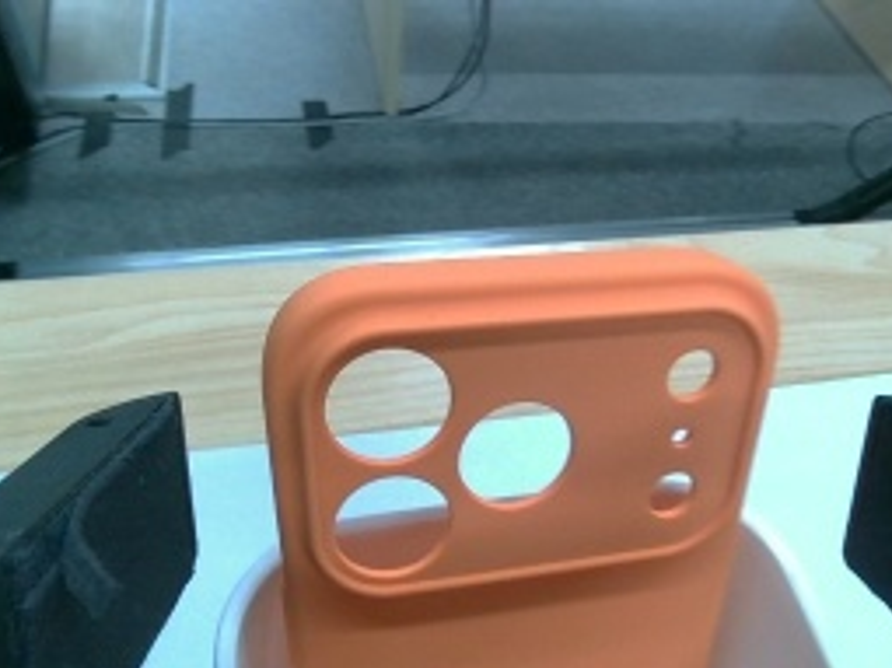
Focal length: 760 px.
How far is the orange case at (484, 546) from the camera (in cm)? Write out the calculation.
Actual size ≈ 7.4 cm
Edge pixels: (283, 553), (734, 539)
Size in the image = sqrt((734 - 283)^2 + (553 - 539)^2) = 451 px
Distance = focal length * actual size / size in the image = 760 * 7.4 / 451 = 12.5 cm
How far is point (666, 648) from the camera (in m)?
0.14
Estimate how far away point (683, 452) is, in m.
0.11
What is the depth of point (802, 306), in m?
0.34
